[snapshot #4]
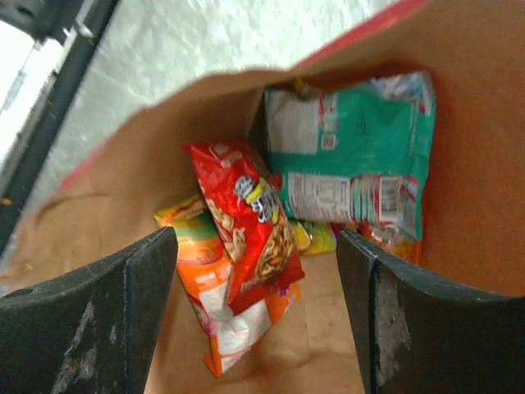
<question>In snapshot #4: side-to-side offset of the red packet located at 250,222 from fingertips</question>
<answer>Left by 1.0 cm.</answer>
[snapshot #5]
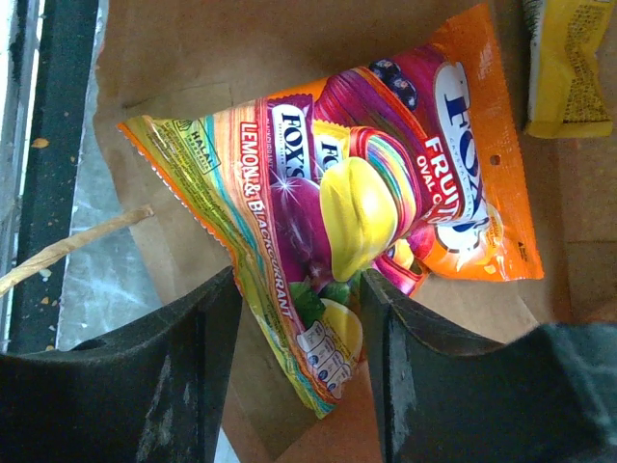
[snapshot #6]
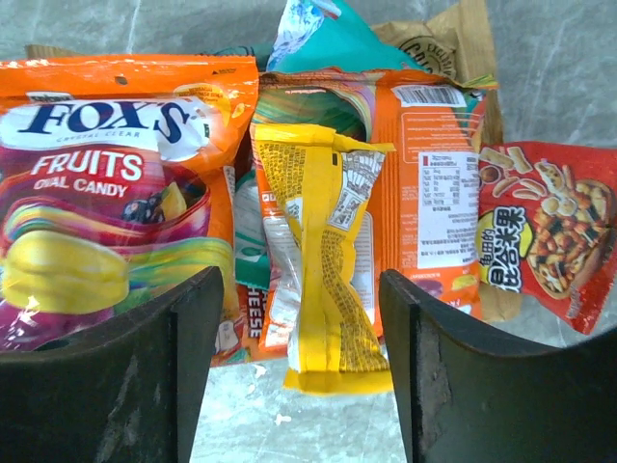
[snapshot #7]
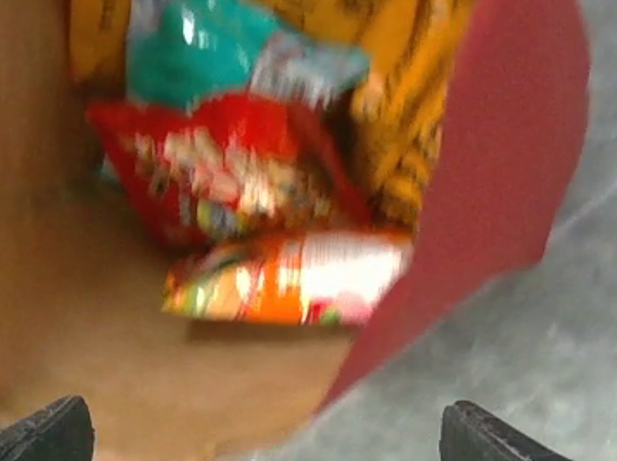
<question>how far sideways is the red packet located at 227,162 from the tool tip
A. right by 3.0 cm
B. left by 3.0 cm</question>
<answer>B</answer>
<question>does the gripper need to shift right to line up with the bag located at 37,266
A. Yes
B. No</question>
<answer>B</answer>
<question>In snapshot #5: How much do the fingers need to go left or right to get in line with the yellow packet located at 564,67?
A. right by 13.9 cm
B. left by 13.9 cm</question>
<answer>A</answer>
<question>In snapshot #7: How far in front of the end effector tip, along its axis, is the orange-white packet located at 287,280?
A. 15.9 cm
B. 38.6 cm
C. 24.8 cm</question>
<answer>A</answer>
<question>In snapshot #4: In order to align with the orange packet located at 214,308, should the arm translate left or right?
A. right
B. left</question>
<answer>B</answer>
